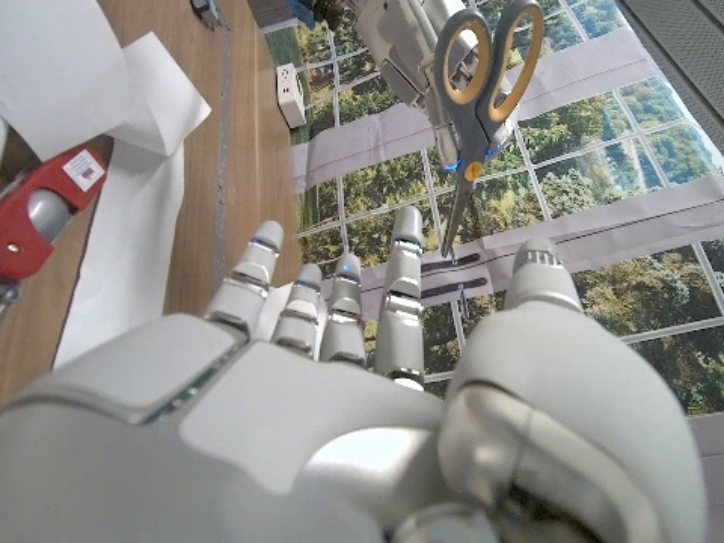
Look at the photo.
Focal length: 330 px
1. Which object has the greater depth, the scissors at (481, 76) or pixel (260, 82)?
pixel (260, 82)
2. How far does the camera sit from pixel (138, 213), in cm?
33.3 centimetres
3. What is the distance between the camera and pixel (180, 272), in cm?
37.1 centimetres
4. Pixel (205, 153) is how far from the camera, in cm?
47.9 centimetres
